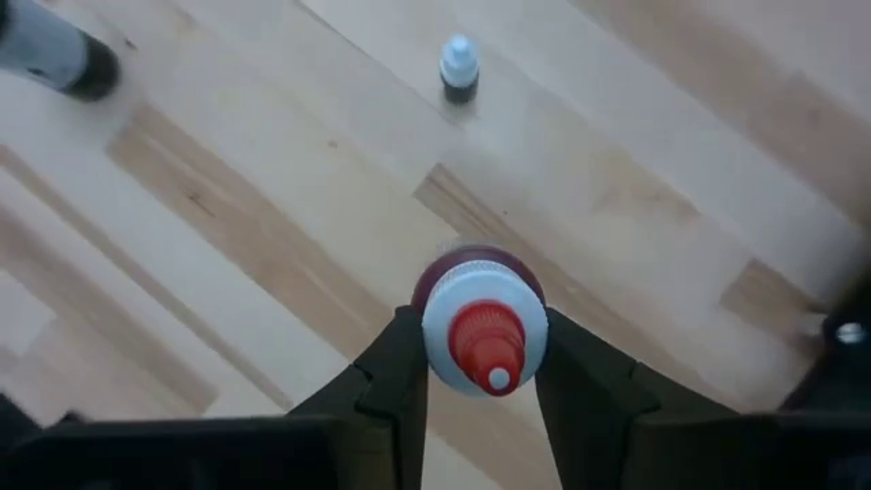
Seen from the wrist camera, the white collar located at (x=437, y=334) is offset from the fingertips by 0.4 inches to the left.
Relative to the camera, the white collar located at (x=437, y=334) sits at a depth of 3.6 inches.
